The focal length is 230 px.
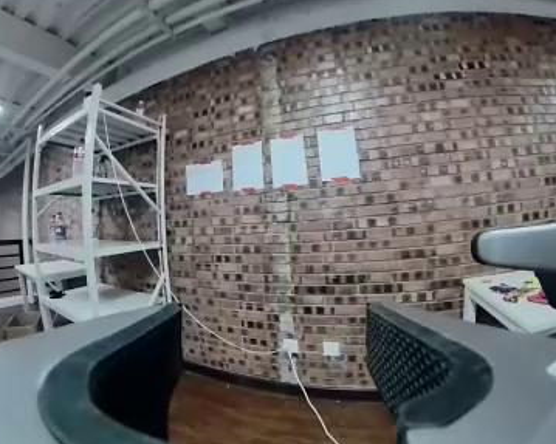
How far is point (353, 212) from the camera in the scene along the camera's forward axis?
1.24 m

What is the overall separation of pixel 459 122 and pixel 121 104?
2.70 meters

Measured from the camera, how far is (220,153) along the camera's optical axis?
148.2cm

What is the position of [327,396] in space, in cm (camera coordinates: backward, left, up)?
(-130.3, -30.4, -110.3)

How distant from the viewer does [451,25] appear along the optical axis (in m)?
0.96

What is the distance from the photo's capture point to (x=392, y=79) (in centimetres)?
112.1

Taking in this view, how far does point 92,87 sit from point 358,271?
299.8 centimetres

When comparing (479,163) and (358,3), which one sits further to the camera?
(358,3)

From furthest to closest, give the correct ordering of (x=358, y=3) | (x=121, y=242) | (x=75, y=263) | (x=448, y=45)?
(x=75, y=263) > (x=121, y=242) > (x=358, y=3) > (x=448, y=45)

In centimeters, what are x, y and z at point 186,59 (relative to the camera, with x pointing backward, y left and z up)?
(-156.6, 75.1, 130.4)

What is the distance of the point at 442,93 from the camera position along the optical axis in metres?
1.04

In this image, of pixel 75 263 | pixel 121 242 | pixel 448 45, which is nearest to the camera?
pixel 448 45

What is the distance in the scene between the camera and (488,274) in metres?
1.02

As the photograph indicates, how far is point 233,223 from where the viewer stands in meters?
1.47

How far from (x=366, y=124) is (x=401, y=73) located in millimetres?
392

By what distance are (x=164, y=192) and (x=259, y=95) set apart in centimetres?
98.4

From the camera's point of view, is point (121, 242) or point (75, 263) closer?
point (121, 242)

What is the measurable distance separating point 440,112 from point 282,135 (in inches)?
36.28

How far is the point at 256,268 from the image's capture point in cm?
143.1

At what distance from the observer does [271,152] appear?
53.89 inches

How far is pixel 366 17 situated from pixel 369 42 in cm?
20.9

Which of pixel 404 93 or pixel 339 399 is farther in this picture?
pixel 339 399

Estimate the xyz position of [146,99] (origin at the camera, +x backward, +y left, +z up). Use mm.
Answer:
(-1719, 1156, 1042)
